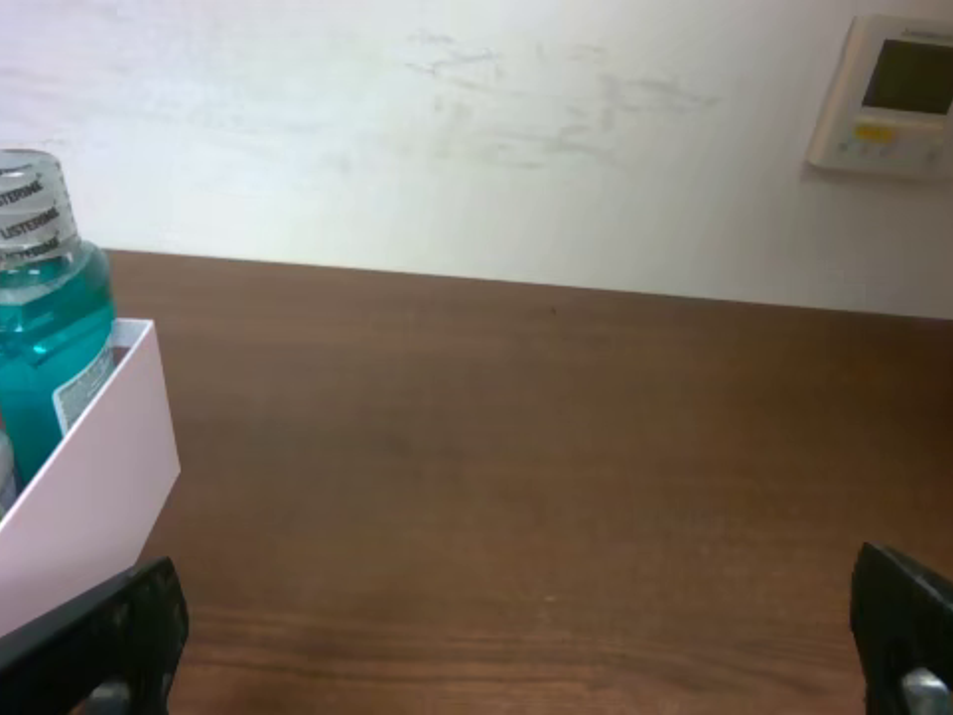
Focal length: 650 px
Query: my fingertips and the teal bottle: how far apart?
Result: 22.1 centimetres
